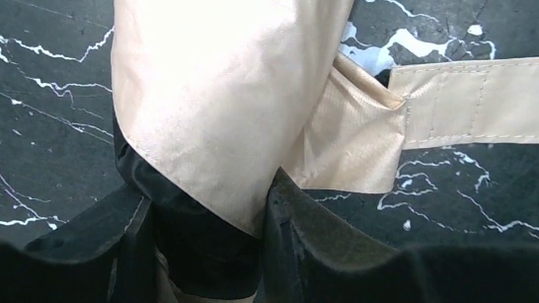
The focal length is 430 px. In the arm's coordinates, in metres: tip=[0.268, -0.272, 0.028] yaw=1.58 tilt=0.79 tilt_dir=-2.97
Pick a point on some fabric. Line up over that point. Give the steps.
Fabric: pixel (235, 41)
Going straight down, the gripper lands at: (214, 165)
Offset right in the image ≈ 0.013 m
Offset up in the image ≈ 0.040 m
Image right, in the arm's axes = (cos(yaw), sin(yaw)) = (cos(1.58), sin(1.58)) = (-0.009, 1.000)
Image up, in the arm's axes = (-sin(yaw), cos(yaw)) = (-1.000, -0.009)
Move = offset right × image right + offset up × image up = 0.013 × (-0.009, 1.000) + 0.040 × (-1.000, -0.009) = (-0.040, 0.013) m
Target = tip + move = (0.268, -0.272) + (-0.040, 0.013) = (0.228, -0.259) m
Distance to move = √((-0.040)² + 0.013²) = 0.042 m
Lined up before moving (within 0.02 m)? 0.042 ≥ 0.02, so no
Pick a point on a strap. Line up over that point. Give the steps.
Strap: pixel (521, 101)
Going straight down, the gripper lands at: (214, 165)
Offset right in the image ≈ 0.103 m
Offset up in the image ≈ 0.023 m
Image right, in the arm's axes = (cos(yaw), sin(yaw)) = (cos(1.58), sin(1.58)) = (-0.009, 1.000)
Image up, in the arm's axes = (-sin(yaw), cos(yaw)) = (-1.000, -0.009)
Move = offset right × image right + offset up × image up = 0.103 × (-0.009, 1.000) + 0.023 × (-1.000, -0.009) = (-0.024, 0.103) m
Target = tip + move = (0.268, -0.272) + (-0.024, 0.103) = (0.244, -0.169) m
Distance to move = √((-0.024)² + 0.103²) = 0.106 m
Lined up before moving (within 0.02 m)? 0.106 ≥ 0.02, so no
